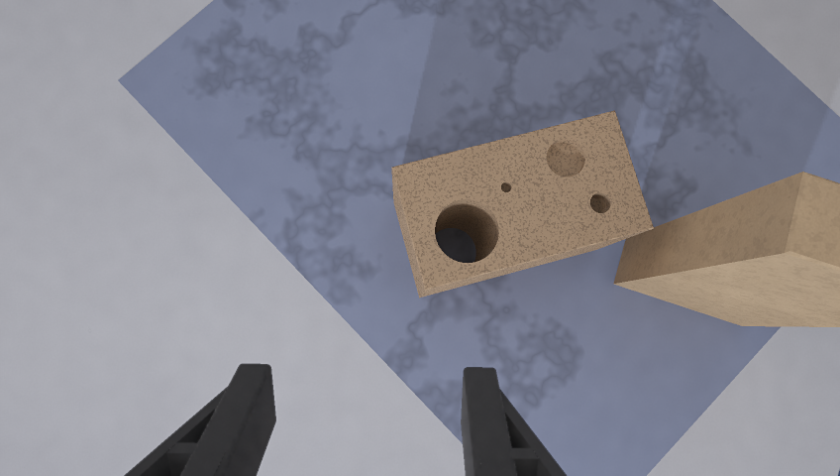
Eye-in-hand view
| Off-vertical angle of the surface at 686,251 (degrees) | 0 |
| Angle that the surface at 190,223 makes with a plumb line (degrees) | 90 |
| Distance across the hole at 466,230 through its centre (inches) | 1.0 |
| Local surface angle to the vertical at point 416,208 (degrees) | 90 |
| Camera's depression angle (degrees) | 81 |
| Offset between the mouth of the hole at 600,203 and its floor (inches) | 0.4 |
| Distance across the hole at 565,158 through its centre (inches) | 0.6 |
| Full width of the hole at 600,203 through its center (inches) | 0.3 |
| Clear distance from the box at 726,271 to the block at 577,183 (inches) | 0.5 |
